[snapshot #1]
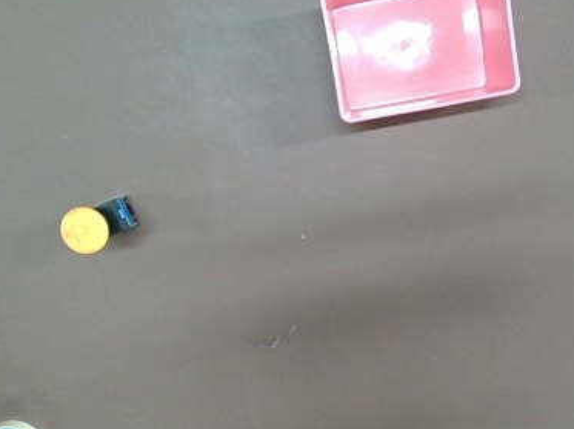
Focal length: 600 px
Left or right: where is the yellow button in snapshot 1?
left
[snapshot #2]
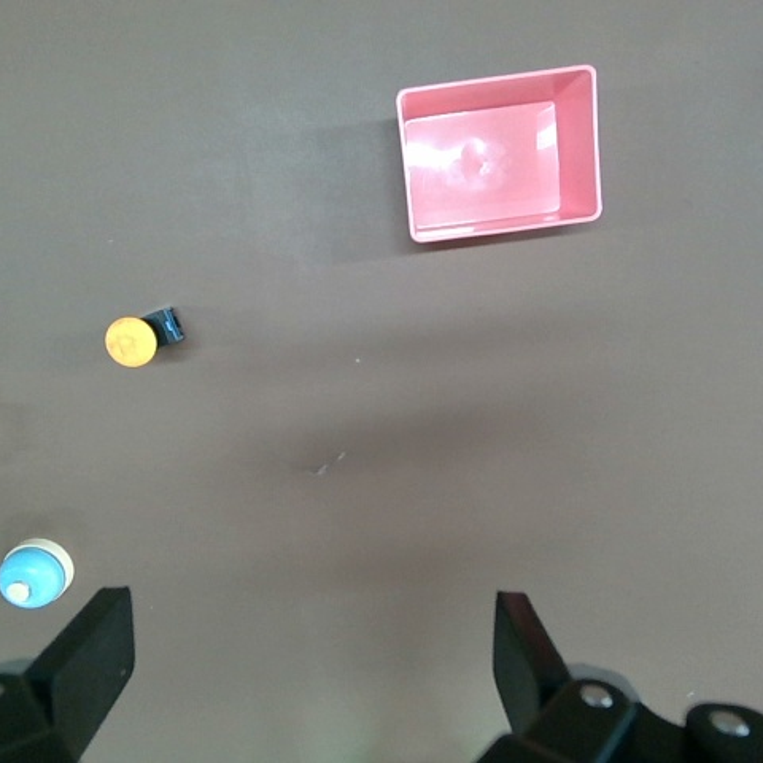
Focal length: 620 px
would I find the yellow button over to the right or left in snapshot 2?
left
